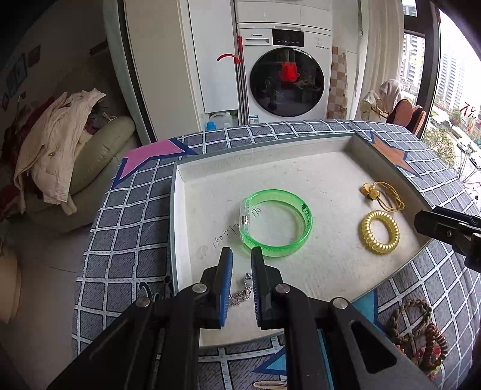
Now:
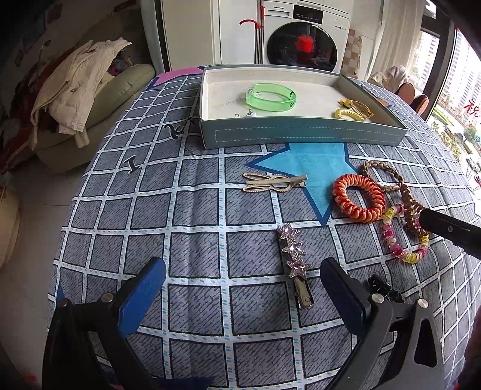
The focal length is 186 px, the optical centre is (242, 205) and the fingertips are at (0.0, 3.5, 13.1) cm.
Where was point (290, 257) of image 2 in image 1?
out of view
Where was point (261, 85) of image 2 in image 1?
[260, 192]
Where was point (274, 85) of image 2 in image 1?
[277, 190]
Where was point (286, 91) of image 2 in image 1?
[296, 200]
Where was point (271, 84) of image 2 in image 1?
[273, 185]
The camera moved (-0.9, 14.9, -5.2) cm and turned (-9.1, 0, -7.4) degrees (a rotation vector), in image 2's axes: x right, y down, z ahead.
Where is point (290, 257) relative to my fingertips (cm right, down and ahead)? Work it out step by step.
Match in image 1: out of view, so can't triangulate
Depth ≈ 12.0 cm
Right of the camera ≈ 3.2 cm
Down from the camera ≈ 3.5 cm
Offset = (right, down, depth) − fingertips = (3.2, 3.5, 12.0) − (0.0, 3.5, 13.1) = (3.2, 0.0, -1.1) cm
Between the fingers? maybe
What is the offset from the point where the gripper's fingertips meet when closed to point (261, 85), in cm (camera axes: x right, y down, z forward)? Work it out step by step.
Match in image 1: (260, 192)
Lens distortion: too large to triangulate
Depth ≈ 24.3 cm
Right of the camera ≈ 3.0 cm
Down from the camera ≈ -18.7 cm
Offset = (right, down, depth) − fingertips = (3.0, -18.7, 24.3) − (0.0, 3.5, 13.1) = (3.0, -22.2, 11.2) cm
Between the fingers? no
